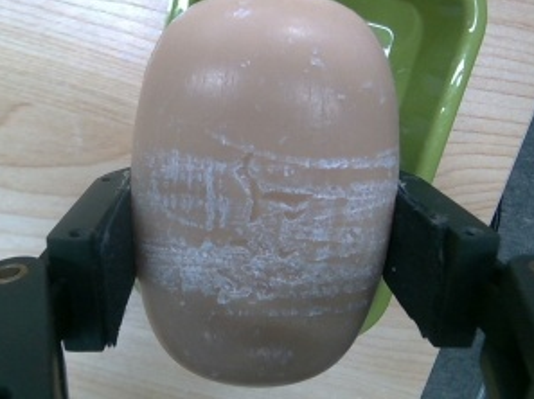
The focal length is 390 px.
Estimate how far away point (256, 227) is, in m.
0.073
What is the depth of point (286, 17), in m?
0.066
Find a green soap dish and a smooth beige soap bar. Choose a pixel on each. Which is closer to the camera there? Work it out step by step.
Green soap dish: at (428, 49), depth: about 13.1 cm
Smooth beige soap bar: at (267, 184), depth: about 7.0 cm
Comparison: 7.0 < 13.1
Closer to the camera: smooth beige soap bar
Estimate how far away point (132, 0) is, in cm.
14.5
